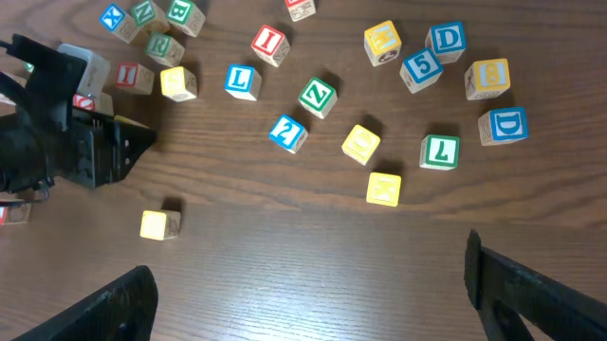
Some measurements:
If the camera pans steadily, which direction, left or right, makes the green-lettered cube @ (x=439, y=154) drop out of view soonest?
left
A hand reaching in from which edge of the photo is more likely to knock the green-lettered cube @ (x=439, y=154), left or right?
right
